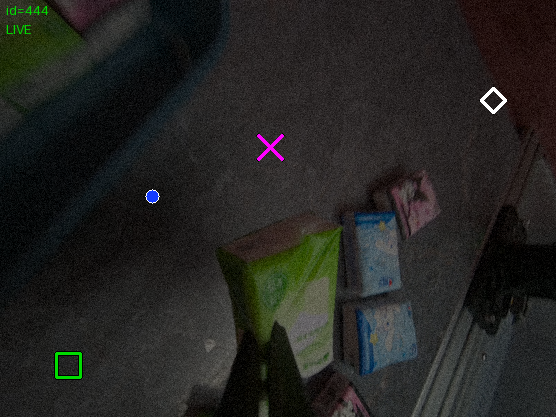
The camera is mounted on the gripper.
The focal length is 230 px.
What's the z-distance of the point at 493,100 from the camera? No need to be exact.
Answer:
About 44 centimetres.
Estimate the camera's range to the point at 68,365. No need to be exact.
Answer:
About 14 centimetres.
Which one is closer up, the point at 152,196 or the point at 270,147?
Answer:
The point at 152,196.
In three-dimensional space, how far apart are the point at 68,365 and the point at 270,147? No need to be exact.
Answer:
About 20 centimetres.
